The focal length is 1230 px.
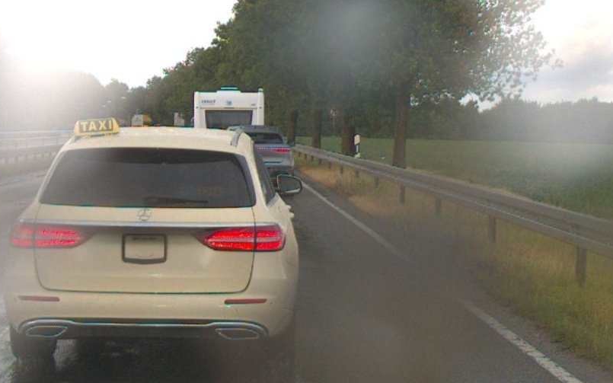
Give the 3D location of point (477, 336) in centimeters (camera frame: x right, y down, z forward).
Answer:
(127, 103, 928)

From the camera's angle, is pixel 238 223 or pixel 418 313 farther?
pixel 418 313

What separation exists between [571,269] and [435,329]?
3.80 m

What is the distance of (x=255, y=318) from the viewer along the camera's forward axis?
701cm

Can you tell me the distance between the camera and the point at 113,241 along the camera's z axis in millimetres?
7019

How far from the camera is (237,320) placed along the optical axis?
6952mm

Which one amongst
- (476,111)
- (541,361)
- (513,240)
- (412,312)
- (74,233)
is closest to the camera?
(74,233)

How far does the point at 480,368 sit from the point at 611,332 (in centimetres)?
121

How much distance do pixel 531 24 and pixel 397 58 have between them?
5.01 meters

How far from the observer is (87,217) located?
696cm

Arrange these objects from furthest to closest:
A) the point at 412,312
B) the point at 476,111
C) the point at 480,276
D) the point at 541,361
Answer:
the point at 476,111
the point at 480,276
the point at 412,312
the point at 541,361

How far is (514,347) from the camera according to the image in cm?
861

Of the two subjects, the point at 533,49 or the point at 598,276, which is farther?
the point at 533,49

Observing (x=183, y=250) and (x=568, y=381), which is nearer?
(x=183, y=250)

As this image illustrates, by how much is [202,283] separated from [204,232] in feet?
0.91

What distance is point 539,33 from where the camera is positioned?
4275cm

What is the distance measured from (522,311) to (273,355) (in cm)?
391

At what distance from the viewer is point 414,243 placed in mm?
16201

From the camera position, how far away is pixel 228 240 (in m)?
6.99

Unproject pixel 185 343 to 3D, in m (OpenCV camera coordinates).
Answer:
(-0.68, 0.81, 6.92)

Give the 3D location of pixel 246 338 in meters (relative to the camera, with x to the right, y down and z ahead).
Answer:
(-0.34, 0.78, 6.93)

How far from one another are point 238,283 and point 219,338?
31cm

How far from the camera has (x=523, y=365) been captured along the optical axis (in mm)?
8046
